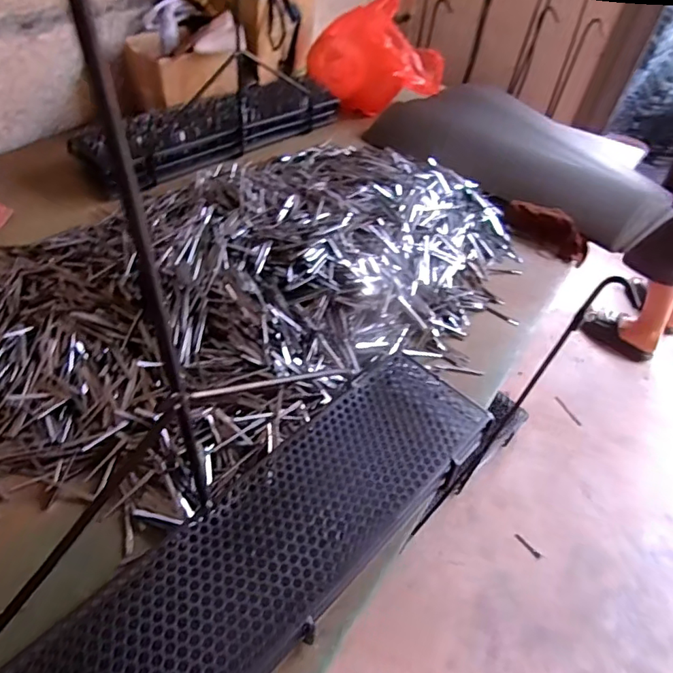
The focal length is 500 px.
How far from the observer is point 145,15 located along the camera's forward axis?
3.668 feet

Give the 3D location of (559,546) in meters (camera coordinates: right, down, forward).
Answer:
(0.485, 0.457, 1.101)

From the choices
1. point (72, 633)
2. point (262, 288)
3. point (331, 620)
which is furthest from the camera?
point (262, 288)

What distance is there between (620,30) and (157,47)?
56.22 inches

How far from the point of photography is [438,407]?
1.926ft

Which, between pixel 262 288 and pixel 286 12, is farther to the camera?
pixel 286 12

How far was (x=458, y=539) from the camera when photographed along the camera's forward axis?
111.3 cm

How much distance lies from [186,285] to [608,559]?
1.044 m

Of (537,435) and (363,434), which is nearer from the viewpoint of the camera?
(363,434)

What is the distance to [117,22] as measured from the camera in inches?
42.33

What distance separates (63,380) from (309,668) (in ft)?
1.385

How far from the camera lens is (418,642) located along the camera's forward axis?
98.0 cm

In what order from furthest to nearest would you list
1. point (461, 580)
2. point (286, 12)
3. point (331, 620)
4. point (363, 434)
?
point (286, 12) → point (461, 580) → point (363, 434) → point (331, 620)

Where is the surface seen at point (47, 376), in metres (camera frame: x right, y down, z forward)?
(-0.355, 0.049, 0.609)

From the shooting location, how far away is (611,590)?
40.81 inches

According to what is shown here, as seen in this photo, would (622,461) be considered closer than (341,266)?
No

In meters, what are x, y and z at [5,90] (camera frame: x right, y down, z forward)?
(-0.660, -0.492, 0.979)

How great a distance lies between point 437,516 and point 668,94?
6.584ft

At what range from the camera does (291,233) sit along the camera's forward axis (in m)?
0.720

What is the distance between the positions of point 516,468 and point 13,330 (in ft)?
3.698

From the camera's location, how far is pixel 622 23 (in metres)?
1.561

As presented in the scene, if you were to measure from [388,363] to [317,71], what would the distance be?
0.957 metres

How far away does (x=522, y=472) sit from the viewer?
1.263 meters
